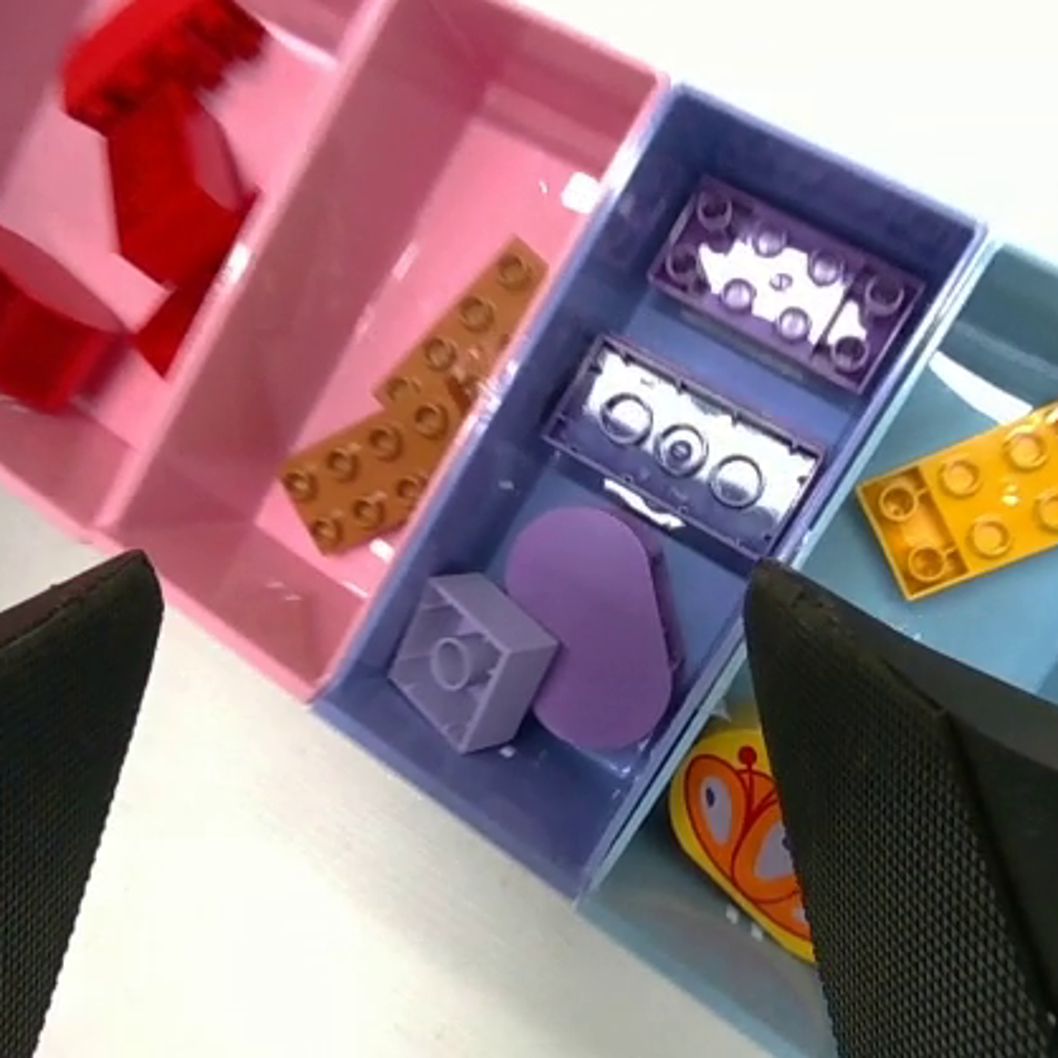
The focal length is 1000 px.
Going by the image alone, is the purple brick @ (474, 659) on the right or the left of the red lego brick @ (1, 302)?

Right

The purple brick @ (474, 659) wider than 0.6 in? Reply YES or NO.

YES

Which way, up or down in the image, would the red lego brick @ (1, 302) have to slide to end up at the purple brick @ (474, 659)?

Down

